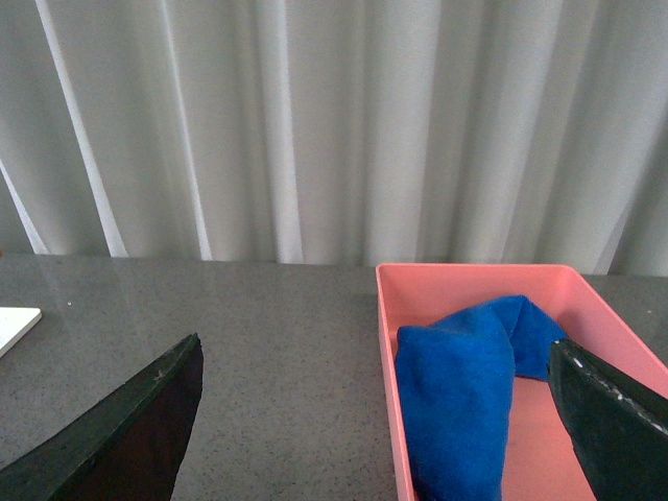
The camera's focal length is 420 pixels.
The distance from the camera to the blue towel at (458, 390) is 0.38 m.
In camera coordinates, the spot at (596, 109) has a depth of 0.58 m.
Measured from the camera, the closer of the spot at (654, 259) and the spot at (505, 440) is the spot at (505, 440).
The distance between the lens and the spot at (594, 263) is 0.67 m.
